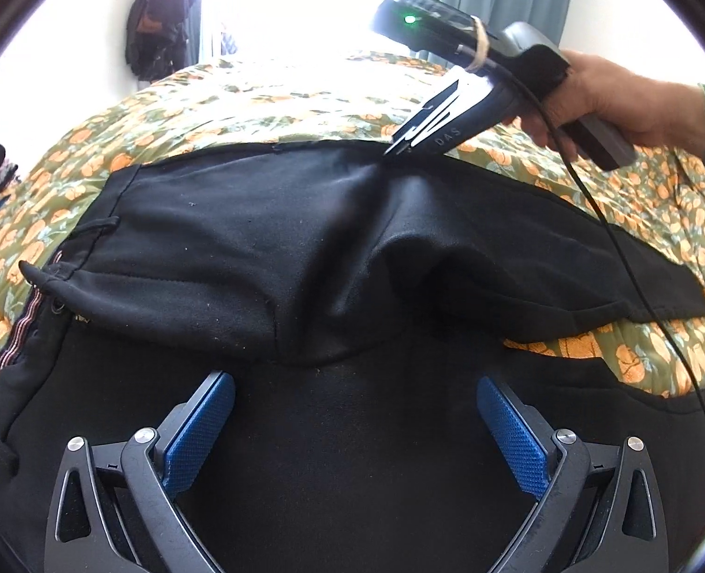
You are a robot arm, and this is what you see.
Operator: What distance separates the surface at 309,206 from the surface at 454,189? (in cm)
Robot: 12.7
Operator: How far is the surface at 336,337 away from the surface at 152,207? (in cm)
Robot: 15.6
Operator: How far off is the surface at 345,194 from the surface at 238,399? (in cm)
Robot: 14.0
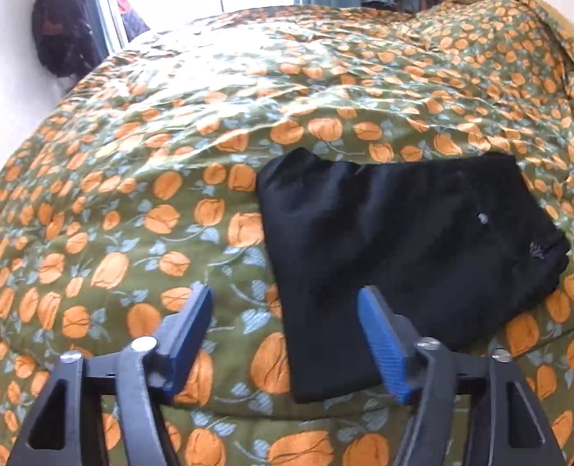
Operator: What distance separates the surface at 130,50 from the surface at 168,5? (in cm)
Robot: 185.5
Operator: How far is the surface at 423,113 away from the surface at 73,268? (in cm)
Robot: 60.4
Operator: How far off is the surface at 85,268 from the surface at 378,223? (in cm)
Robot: 34.1
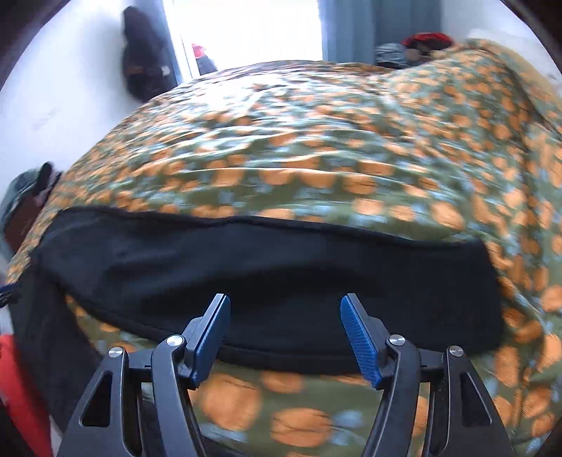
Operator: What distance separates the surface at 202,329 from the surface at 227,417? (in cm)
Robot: 11.4
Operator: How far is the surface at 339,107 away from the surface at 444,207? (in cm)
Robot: 40.5
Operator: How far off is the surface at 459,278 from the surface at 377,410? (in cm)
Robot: 15.7
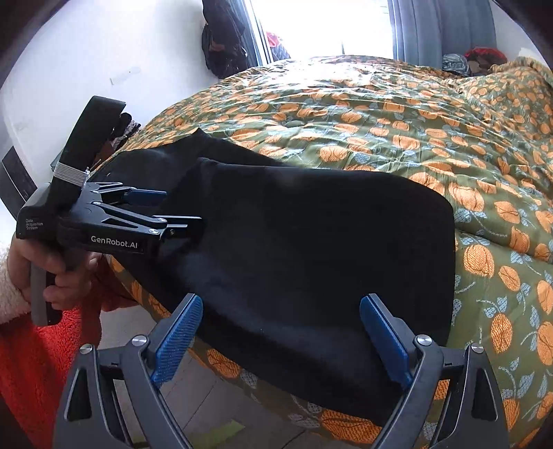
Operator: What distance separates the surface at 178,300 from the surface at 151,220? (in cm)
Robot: 6.5
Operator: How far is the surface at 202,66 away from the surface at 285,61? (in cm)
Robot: 135.2
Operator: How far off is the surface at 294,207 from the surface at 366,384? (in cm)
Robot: 12.5
